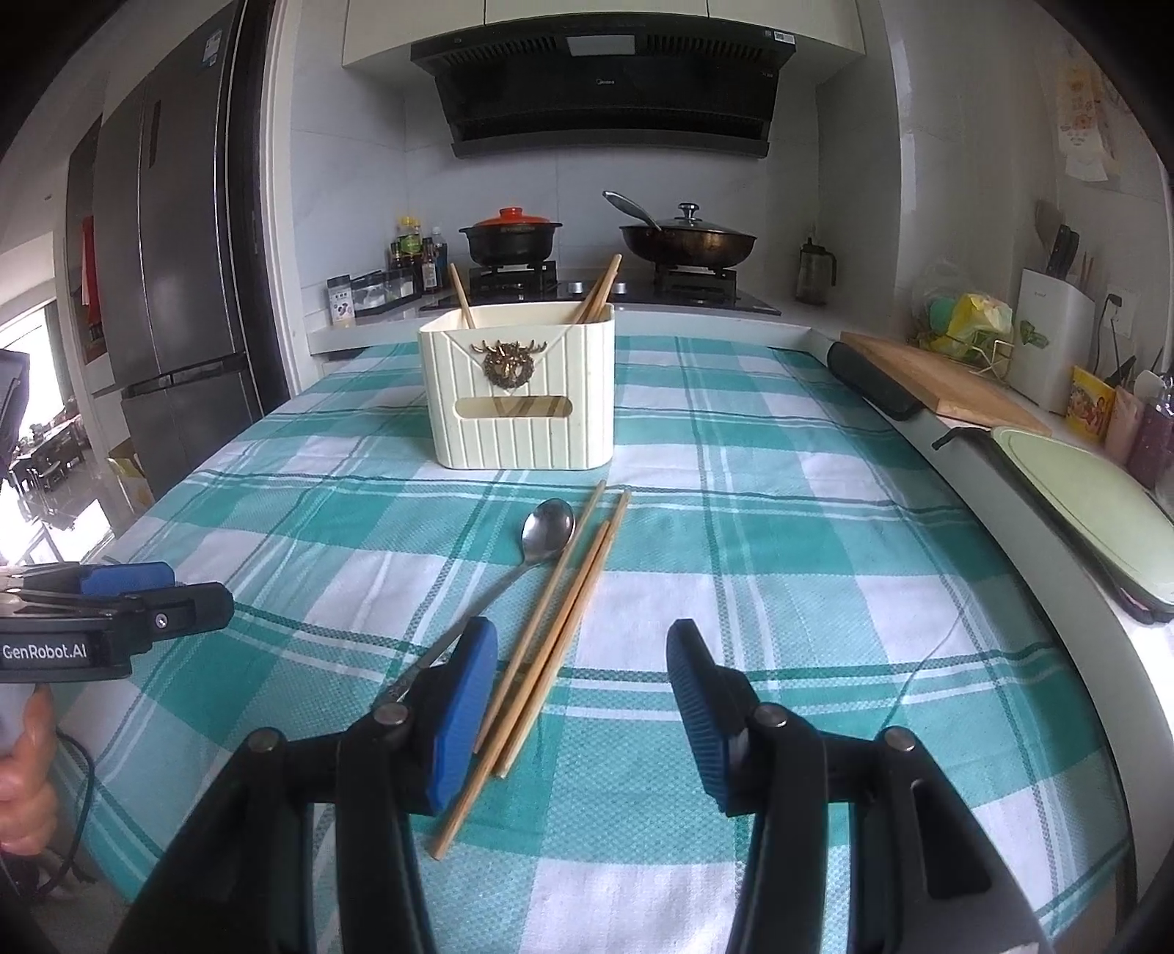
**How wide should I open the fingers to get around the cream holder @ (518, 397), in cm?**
My estimate is 15.4cm.

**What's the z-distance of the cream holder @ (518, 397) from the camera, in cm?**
I'd say 35.2cm.

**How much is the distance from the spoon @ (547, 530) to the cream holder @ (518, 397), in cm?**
Straight line: 12.4cm.

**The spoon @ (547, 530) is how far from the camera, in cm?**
29.0cm or so.

